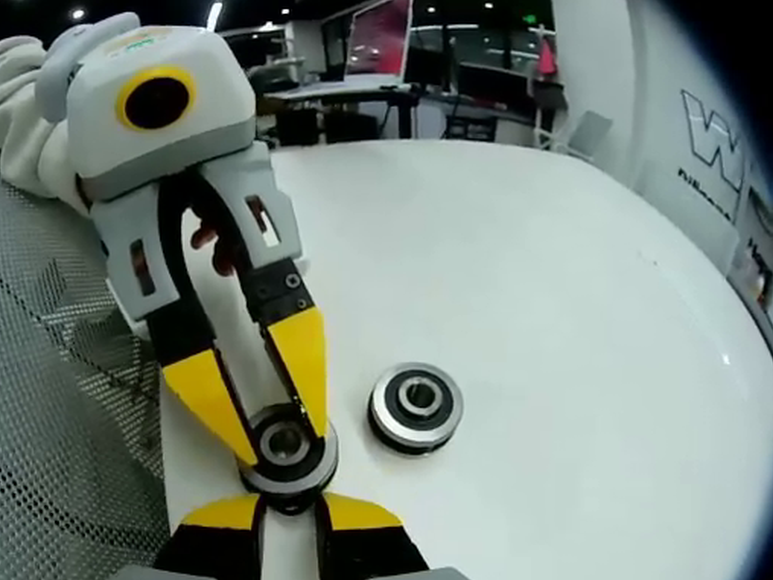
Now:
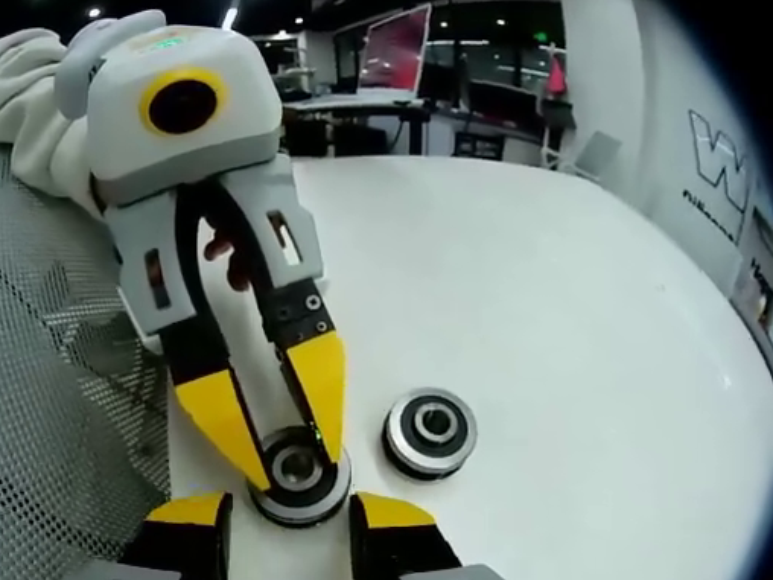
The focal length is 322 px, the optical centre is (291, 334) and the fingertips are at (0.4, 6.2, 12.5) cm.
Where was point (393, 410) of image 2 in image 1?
[377, 385]
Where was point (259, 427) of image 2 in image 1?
[246, 405]
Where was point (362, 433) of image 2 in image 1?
[348, 407]
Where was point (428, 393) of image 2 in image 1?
[412, 367]
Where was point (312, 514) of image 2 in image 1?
[299, 488]
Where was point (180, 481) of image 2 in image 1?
[173, 464]
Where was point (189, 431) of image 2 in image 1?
[179, 412]
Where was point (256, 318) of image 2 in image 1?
[241, 301]
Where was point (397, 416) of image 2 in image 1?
[382, 391]
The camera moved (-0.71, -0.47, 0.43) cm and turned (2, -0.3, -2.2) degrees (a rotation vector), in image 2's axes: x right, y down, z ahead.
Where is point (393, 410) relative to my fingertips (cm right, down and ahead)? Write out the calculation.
Same point in image 1: (377, 385)
Lens distortion: too large to triangulate
Estimated depth: about 13.4 cm
Right of the camera: about 4.5 cm
Down from the camera: about 3.3 cm
From the fingertips = (right, down, depth) - fingertips = (4.5, 3.3, 13.4) - (0.4, 6.2, 12.5) = (4.1, -2.9, 0.9) cm
Between the fingers? no
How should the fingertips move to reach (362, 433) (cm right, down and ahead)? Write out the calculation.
Same point in image 1: (348, 407)
Lens distortion: too large to triangulate
Estimated depth: about 14.7 cm
Right of the camera: about 3.4 cm
Down from the camera: about 4.7 cm
From the fingertips = (right, down, depth) - fingertips = (3.4, 4.7, 14.7) - (0.4, 6.2, 12.5) = (3.0, -1.5, 2.2) cm
Between the fingers? no
